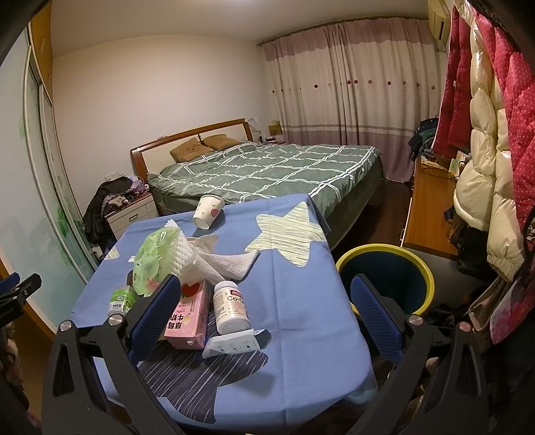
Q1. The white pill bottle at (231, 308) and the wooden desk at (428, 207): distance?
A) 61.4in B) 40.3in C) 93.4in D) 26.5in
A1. B

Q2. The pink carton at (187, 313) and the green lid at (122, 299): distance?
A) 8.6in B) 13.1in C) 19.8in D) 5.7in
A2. D

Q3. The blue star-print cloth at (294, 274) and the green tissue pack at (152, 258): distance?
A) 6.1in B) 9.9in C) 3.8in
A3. B

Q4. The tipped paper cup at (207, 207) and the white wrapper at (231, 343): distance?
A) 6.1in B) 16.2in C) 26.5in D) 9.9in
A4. B

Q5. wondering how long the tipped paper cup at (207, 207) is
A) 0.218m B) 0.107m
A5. B

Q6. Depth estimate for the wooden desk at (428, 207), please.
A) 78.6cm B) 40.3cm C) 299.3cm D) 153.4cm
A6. A

